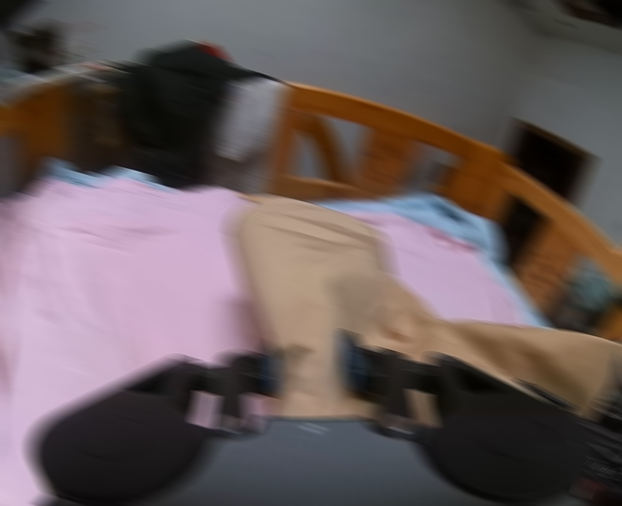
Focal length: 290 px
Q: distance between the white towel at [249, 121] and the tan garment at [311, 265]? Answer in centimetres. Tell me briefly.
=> Roughly 80 cm in a straight line.
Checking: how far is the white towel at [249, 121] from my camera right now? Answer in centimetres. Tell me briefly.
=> The camera is 79 cm from the white towel at [249, 121].
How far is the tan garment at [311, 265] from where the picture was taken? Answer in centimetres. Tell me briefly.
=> 17 cm, roughly.
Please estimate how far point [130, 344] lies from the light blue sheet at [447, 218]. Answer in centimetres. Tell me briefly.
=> Best guess: 67 cm.
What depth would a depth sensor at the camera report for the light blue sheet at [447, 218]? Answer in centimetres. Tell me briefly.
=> Maybe 64 cm.
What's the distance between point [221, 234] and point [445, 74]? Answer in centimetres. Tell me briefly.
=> Close to 237 cm.
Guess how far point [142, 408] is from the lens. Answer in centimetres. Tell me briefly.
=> Roughly 6 cm.
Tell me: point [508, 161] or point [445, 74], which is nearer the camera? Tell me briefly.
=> Going with point [508, 161].
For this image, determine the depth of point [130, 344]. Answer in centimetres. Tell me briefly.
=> 23 cm from the camera.
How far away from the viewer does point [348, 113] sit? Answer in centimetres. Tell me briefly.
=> Somewhere near 50 cm.
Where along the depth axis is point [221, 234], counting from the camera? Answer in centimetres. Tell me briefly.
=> Looks like 40 cm.
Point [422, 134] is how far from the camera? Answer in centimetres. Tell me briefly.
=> 55 cm.
